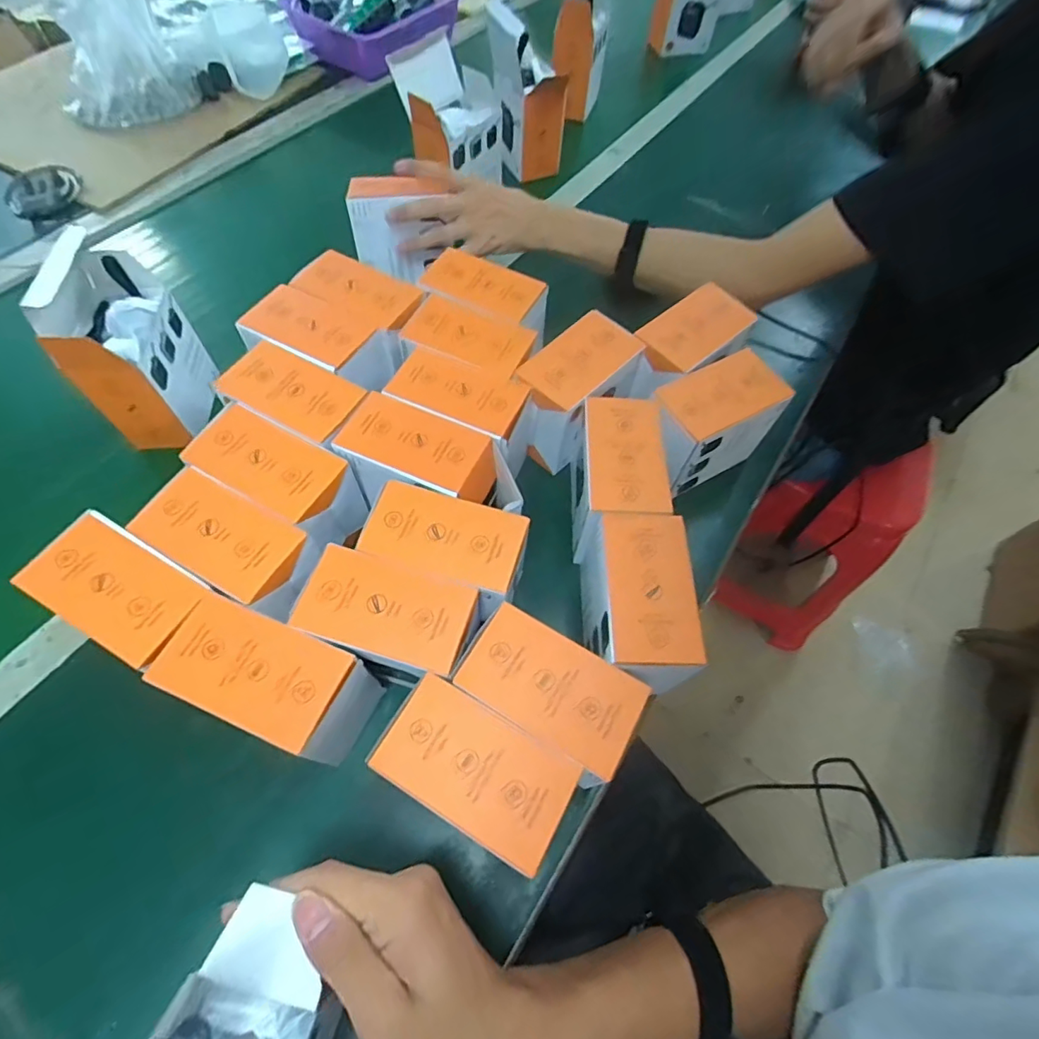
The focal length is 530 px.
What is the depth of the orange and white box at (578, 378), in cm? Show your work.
Opposite edges: (629, 332), (528, 453)
Physical size ≈ 14.9 cm
Apparent size = √((629 − 528)² + (453 − 332)²) = 158 px
Depth = focal length × physical size ÷ apparent size = 530 × 14.9 ÷ 158 = 50.0 cm
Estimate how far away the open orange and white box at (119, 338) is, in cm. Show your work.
Opposite edges: (44, 259), (208, 423)
Physical size ≈ 20.8 cm
Apparent size = √((208 − 44)² + (423 − 259)²) = 232 px
Depth = focal length × physical size ÷ apparent size = 530 × 20.8 ÷ 232 = 47.5 cm
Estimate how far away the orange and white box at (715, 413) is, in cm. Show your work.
Opposite edges: (665, 456), (794, 391)
Physical size ≈ 13.2 cm
Apparent size = √((794 − 665)² + (456 − 391)²) = 144 px
Depth = focal length × physical size ÷ apparent size = 530 × 13.2 ÷ 144 = 48.6 cm
